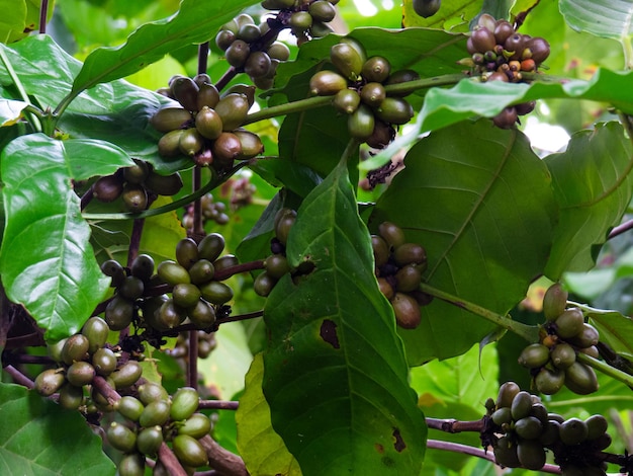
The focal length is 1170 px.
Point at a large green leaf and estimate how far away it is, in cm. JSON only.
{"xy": [337, 349], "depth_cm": 44.5}
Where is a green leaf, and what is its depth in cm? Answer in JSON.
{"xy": [471, 228], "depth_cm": 48.7}
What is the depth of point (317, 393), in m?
0.451
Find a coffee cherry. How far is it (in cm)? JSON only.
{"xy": [170, 119], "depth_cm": 45.3}
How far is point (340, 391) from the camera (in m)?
0.450
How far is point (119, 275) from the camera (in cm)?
46.4
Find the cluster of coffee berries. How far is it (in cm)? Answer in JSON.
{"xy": [561, 347], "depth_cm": 43.7}
